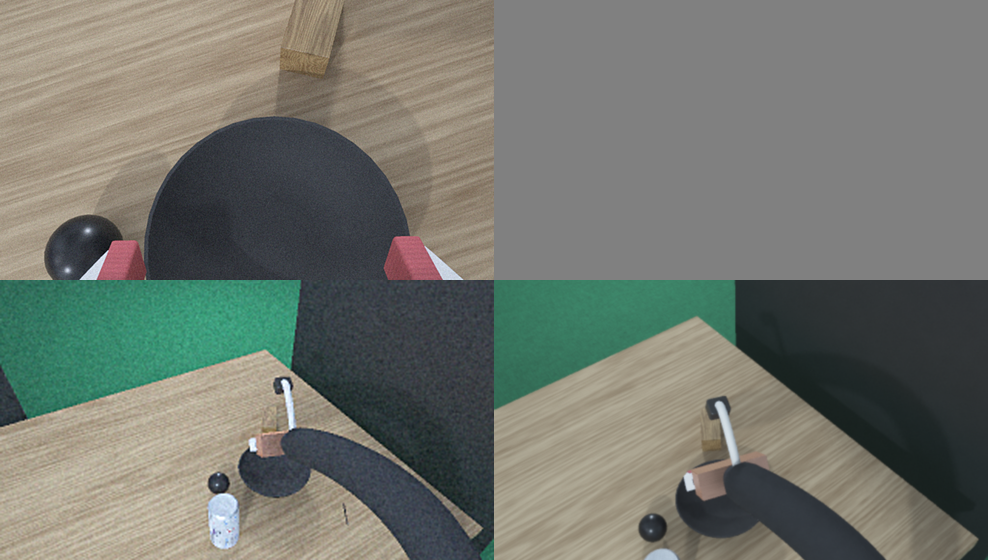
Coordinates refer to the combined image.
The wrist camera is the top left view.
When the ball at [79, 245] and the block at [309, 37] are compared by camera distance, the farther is the block.
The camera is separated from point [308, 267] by 10.8 inches.
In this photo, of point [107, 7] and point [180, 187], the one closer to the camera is point [180, 187].
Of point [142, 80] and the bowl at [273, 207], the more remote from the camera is point [142, 80].
